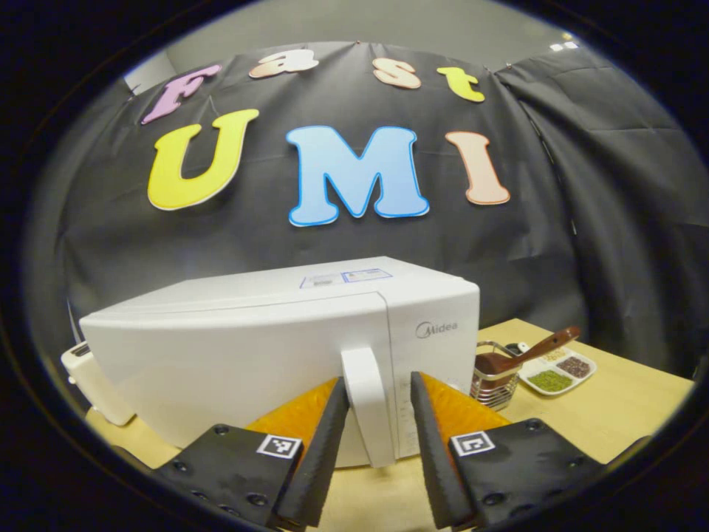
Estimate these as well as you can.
depth from camera for the point at x=329, y=250
Use a full sentence. Answer: From where the picture was taken, the point at x=329, y=250 is about 57.3 cm away.
What's the distance from my viewpoint to the point at x=256, y=206? Tell me briefly. Answer: The depth of the point at x=256, y=206 is 53.2 cm.
Estimate the camera's range to the point at x=192, y=160. Use a full sentence. Answer: From the viewpoint of this photo, the point at x=192, y=160 is 48.0 cm away.
How far do you reckon the point at x=334, y=244 is from the point at x=255, y=128? Use a full sentence. Answer: As the crow flies, the point at x=334, y=244 to the point at x=255, y=128 is 44.9 cm.
The point at x=546, y=191 or the point at x=255, y=128, which one's closer? Use a full sentence. Answer: Comparing the point at x=255, y=128 with the point at x=546, y=191, the nearer to the camera is the point at x=255, y=128.
